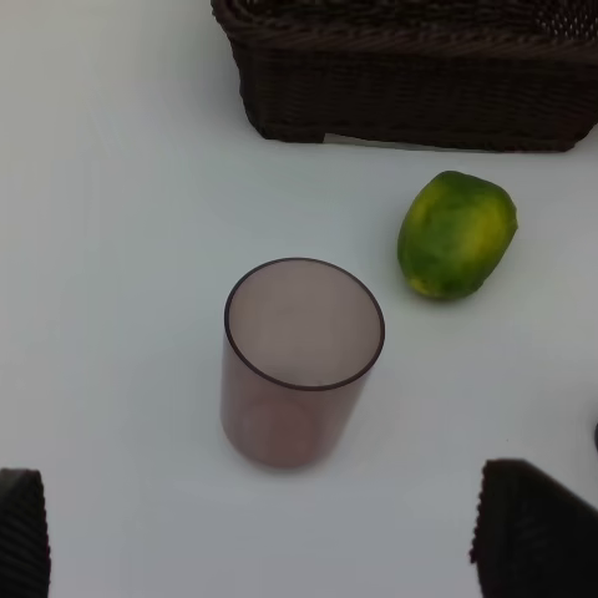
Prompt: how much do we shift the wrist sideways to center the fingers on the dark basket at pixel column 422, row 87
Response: Right: 11.5 cm.

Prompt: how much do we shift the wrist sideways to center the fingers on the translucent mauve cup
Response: Right: 2.8 cm.

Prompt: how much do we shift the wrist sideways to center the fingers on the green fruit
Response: Right: 11.9 cm.

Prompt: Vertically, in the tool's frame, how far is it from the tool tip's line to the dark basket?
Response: Up: 1.3 cm.

